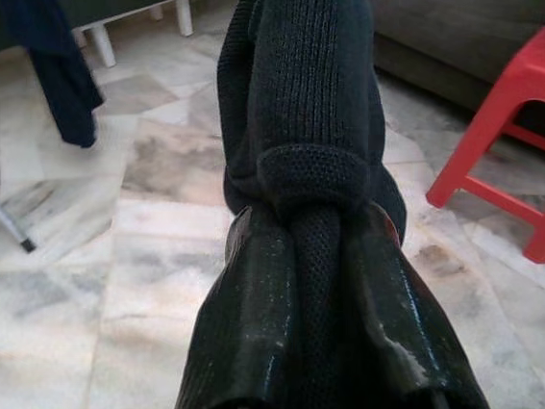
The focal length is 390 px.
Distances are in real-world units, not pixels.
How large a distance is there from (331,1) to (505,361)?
0.946 meters

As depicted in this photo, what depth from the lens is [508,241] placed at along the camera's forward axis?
1016 millimetres

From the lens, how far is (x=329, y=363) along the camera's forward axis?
0.213 ft

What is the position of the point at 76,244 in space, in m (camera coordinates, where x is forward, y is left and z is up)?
(1.001, 0.500, -0.102)

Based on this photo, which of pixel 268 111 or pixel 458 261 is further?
pixel 458 261

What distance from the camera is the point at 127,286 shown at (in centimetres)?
92.3

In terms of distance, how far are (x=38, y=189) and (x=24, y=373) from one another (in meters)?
0.543

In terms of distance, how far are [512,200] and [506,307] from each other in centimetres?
25.9

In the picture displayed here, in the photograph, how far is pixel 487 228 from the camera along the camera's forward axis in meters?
1.039

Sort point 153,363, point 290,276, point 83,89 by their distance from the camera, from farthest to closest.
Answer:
1. point 83,89
2. point 153,363
3. point 290,276

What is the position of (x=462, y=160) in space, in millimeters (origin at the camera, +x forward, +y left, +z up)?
(990, -494, 115)

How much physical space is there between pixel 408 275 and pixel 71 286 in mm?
1008

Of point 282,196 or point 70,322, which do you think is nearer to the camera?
point 282,196

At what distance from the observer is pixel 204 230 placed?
3.367ft

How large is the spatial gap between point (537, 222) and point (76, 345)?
110.2 centimetres

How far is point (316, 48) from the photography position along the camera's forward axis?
80 millimetres

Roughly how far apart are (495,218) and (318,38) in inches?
45.55

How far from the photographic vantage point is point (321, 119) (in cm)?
7.6

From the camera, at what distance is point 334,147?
74mm

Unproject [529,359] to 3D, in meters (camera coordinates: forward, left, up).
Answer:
(0.816, -0.544, -0.328)

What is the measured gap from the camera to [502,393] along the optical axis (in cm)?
77.2

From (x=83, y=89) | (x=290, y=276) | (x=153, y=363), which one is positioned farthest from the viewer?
(x=83, y=89)

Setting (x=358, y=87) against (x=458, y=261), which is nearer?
(x=358, y=87)
